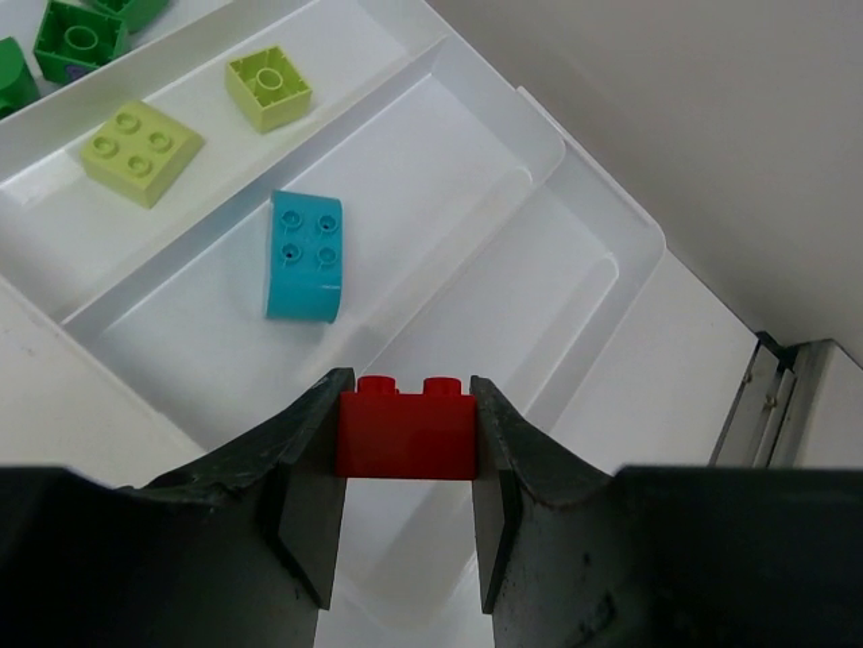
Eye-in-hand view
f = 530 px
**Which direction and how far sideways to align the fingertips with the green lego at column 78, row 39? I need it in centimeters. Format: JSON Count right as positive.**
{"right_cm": -16}

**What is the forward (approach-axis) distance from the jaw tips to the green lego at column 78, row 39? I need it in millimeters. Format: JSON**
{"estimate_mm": 179}

